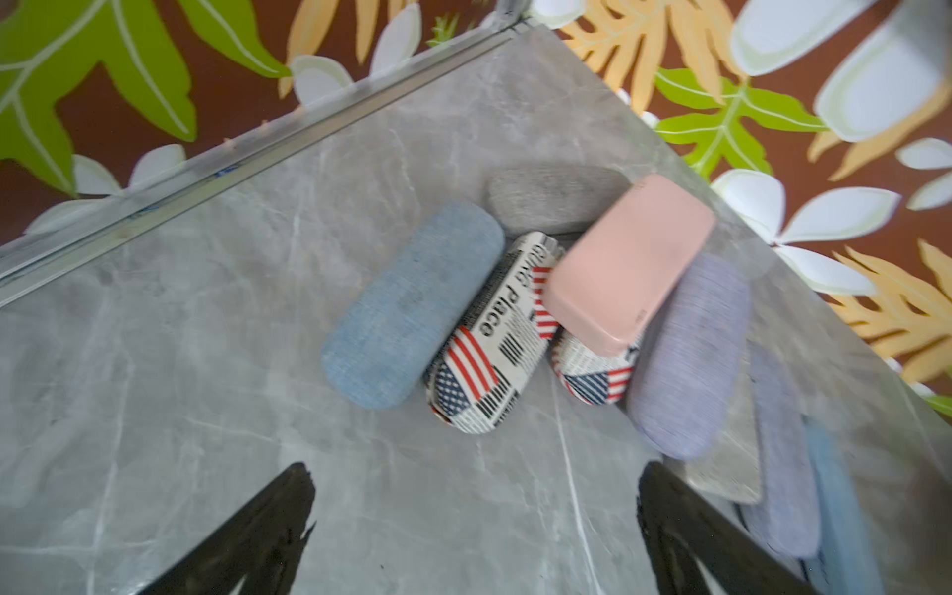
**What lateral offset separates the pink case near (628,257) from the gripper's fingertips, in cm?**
11.3 cm to the right

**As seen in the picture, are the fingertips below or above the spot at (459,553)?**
Above

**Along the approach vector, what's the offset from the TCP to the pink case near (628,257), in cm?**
About 16.6 cm

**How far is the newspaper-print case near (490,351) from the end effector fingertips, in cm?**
About 12.8 cm

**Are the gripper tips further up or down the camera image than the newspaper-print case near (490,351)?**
Down

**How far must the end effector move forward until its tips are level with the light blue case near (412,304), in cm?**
About 12.5 cm

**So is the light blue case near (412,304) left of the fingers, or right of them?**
Left

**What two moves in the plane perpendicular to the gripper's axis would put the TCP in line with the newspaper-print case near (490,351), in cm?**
1.1 cm to the right / 4.4 cm down

